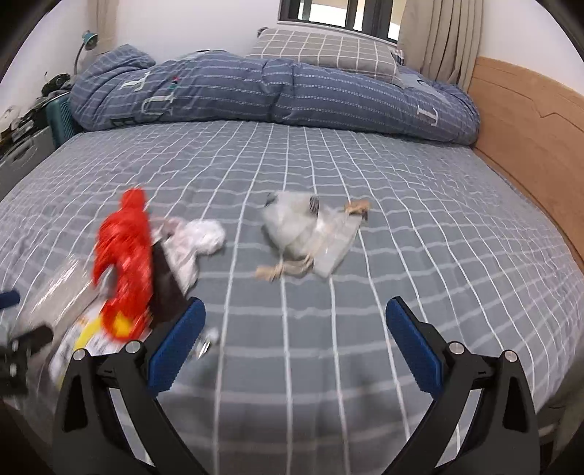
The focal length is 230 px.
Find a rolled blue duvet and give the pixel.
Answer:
[274, 91]

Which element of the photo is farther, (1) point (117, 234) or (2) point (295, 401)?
(1) point (117, 234)

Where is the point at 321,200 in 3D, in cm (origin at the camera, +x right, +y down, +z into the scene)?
(3.5, -5.4, 31.7)

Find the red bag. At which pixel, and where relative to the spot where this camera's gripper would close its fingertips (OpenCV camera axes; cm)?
(126, 263), offset (-12.5, -1.8, -0.1)

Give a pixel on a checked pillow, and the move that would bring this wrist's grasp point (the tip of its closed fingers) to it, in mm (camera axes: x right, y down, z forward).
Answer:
(329,51), offset (120, -751, 510)

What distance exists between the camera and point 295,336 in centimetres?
16.6

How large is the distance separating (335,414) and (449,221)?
0.334m

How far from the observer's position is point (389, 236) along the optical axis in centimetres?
27.4

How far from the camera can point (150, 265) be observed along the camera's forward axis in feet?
0.530

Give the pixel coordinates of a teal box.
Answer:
[60, 117]

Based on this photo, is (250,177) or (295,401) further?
(250,177)

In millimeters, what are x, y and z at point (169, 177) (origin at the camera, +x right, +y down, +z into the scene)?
(-222, -105, 335)

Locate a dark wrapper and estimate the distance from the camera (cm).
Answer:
(166, 285), 17.4 cm

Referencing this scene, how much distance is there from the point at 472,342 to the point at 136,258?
0.323 metres

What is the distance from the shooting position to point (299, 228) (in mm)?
224

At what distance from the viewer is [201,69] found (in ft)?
1.714

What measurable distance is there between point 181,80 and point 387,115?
69.6cm

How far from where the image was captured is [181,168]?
1.198ft

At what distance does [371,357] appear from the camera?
16.0cm

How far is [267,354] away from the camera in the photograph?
15.0 cm

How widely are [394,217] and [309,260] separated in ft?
0.551

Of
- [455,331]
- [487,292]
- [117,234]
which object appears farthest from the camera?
[487,292]
